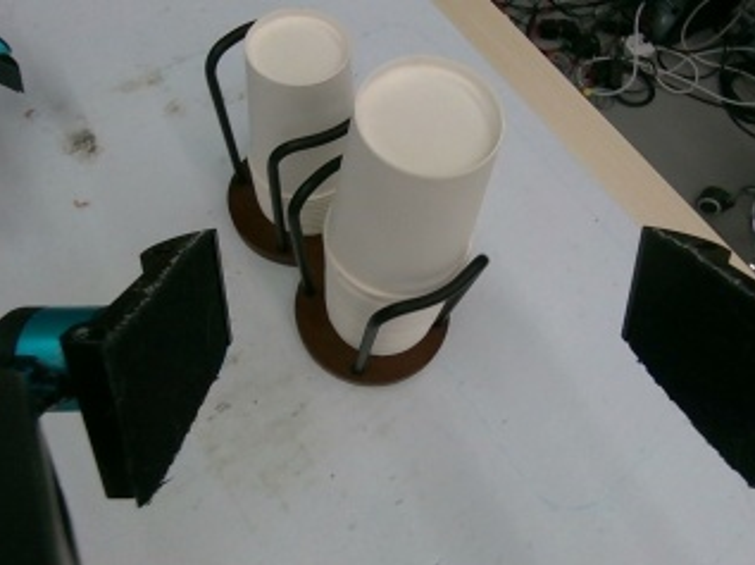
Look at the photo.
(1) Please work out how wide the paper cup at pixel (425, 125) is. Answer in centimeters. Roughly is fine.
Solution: 5 centimeters.
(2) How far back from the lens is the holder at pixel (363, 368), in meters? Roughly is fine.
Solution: 0.32 meters.
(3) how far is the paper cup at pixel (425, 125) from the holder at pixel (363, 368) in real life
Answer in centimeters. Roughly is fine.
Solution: 18 centimeters.
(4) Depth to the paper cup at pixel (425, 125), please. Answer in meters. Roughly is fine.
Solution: 0.18 meters.
